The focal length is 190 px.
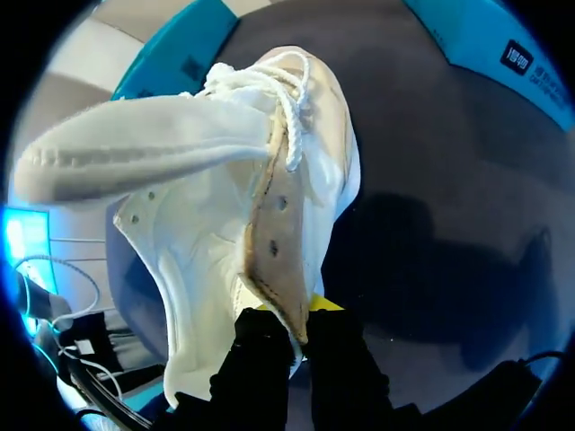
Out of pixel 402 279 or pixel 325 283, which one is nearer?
pixel 402 279

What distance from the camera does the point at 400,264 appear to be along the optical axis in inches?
5.81

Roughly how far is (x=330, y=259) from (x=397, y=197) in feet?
0.275

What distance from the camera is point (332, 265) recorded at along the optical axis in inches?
6.62

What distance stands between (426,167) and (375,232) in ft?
0.261

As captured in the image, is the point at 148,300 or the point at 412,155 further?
the point at 148,300

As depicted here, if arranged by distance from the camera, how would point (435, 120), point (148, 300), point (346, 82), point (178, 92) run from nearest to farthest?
point (435, 120)
point (346, 82)
point (178, 92)
point (148, 300)

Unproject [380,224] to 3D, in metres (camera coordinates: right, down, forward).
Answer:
(0.071, 0.003, 0.156)

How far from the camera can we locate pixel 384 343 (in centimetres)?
14.5

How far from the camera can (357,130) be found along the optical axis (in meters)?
0.165

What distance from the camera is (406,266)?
146 millimetres

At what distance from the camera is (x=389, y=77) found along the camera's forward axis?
152 millimetres

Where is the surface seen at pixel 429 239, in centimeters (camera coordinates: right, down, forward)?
(11.6, 1.6, 13.9)

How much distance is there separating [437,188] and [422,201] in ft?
0.068

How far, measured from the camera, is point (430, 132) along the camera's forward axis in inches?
5.47

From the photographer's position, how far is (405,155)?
14.9 cm

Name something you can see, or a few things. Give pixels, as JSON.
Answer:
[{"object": "shoe", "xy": [216, 216]}]

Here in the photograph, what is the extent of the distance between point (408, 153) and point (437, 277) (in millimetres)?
118
